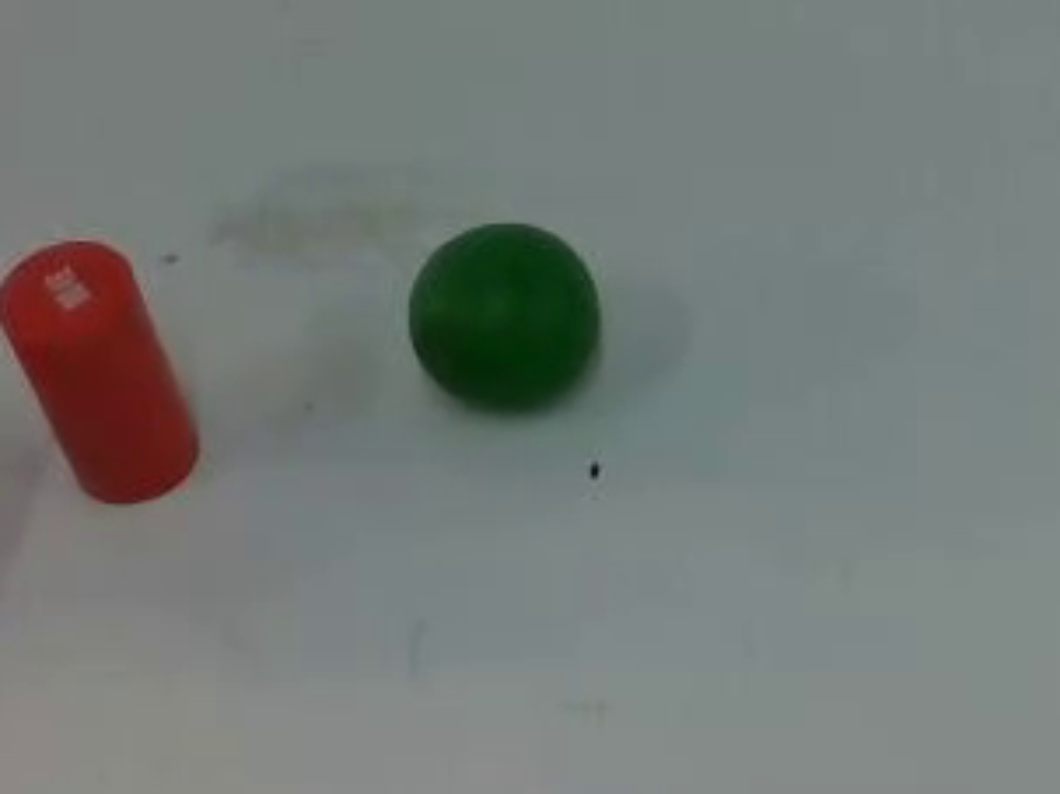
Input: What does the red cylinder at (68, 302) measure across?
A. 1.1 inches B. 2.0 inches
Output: A
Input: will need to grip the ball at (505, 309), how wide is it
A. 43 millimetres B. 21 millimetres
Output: A
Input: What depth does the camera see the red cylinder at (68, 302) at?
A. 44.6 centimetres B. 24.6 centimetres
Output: A
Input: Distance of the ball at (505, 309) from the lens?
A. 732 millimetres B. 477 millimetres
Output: B
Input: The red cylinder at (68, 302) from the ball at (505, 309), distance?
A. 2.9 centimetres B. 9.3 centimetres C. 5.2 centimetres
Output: B
